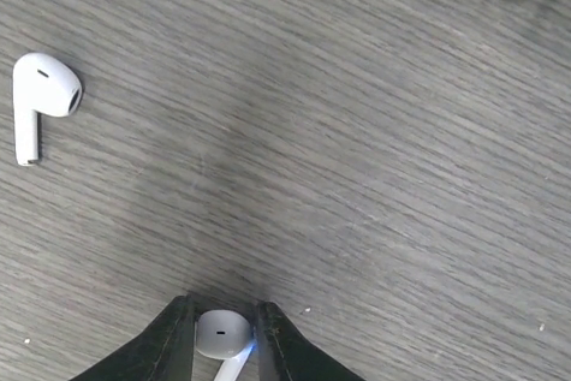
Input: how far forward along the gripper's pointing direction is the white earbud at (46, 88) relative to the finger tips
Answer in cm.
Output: 3.4 centimetres.
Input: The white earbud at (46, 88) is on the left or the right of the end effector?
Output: Confirmed: left.
